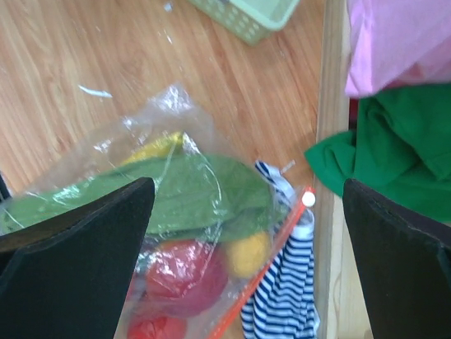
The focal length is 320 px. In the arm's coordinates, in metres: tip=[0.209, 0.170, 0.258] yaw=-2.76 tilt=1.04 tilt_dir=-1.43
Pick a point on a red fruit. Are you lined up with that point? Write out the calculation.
Red fruit: at (163, 330)
Where the gripper would land if lowered vertically: (189, 186)
Offset right in the picture: about -0.013 m
Offset up in the picture: about -0.135 m
Picture right, in the arm's axes = (cos(yaw), sin(yaw)) = (cos(-2.76), sin(-2.76)) = (-0.928, -0.372)
Picture up, in the arm's axes = (-sin(yaw), cos(yaw)) = (0.372, -0.928)
Move = offset right * picture right + offset up * picture up = -0.013 * (-0.928, -0.372) + (-0.135) * (0.372, -0.928) = (-0.038, 0.130) m
Goal = tip + move = (0.209, 0.170) + (-0.038, 0.130) = (0.171, 0.300) m
Distance to move = sqrt((-0.038)^2 + 0.130^2) = 0.135 m
Lined up (within 0.02 m)? 0.135 >= 0.02, so no
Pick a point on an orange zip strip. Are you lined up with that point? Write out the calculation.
Orange zip strip: at (299, 209)
Where the gripper would land if lowered vertically: (189, 186)
Offset right in the picture: about 0.137 m
Offset up in the picture: about -0.026 m
Picture right, in the arm's axes = (cos(yaw), sin(yaw)) = (cos(-2.76), sin(-2.76)) = (-0.928, -0.372)
Picture up, in the arm's axes = (-sin(yaw), cos(yaw)) = (0.372, -0.928)
Move = offset right * picture right + offset up * picture up = 0.137 * (-0.928, -0.372) + (-0.026) * (0.372, -0.928) = (-0.137, -0.027) m
Goal = tip + move = (0.209, 0.170) + (-0.137, -0.027) = (0.072, 0.143) m
Distance to move = sqrt((-0.137)^2 + (-0.027)^2) = 0.140 m
Lined up (within 0.02 m)? 0.140 >= 0.02, so no
